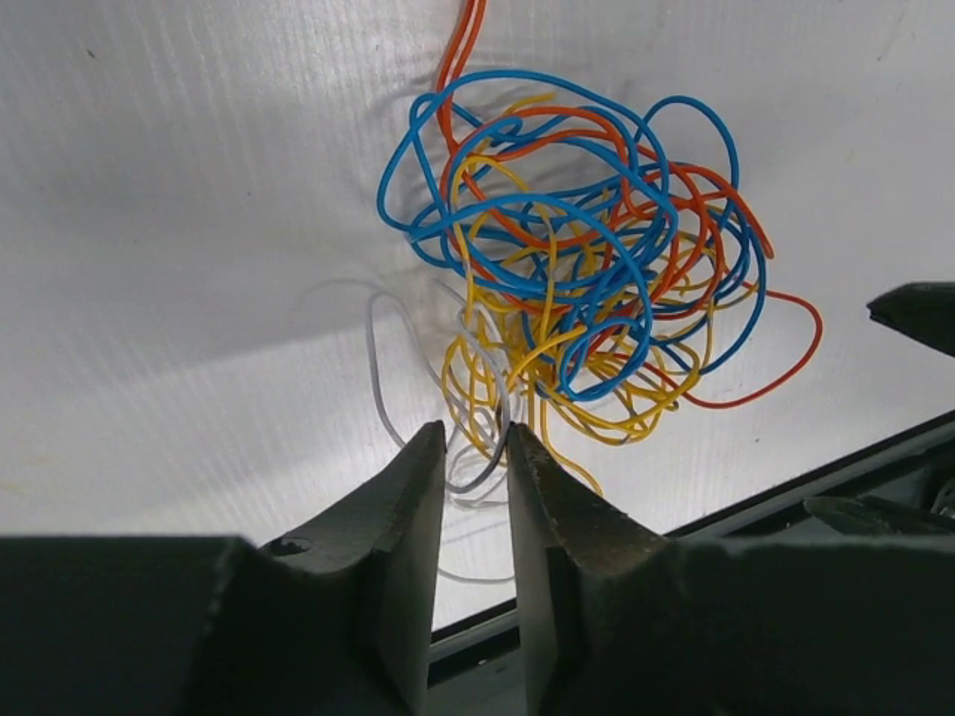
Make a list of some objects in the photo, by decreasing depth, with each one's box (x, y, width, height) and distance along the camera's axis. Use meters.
1. yellow cable: [440, 139, 320, 355]; 0.188 m
2. blue cable: [376, 69, 389, 332]; 0.155 m

